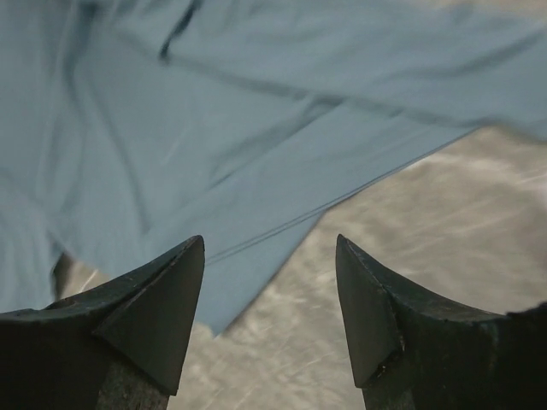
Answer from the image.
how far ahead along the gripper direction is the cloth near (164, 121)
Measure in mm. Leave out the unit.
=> 205
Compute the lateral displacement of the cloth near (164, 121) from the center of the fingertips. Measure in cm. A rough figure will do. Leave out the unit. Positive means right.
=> -12
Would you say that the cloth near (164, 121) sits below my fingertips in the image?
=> no
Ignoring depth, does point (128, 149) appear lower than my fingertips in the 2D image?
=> no
